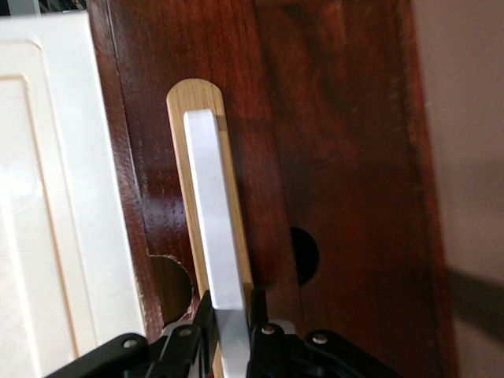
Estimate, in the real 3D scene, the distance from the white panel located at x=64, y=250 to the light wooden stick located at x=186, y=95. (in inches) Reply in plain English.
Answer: Looks like 4.5 inches.
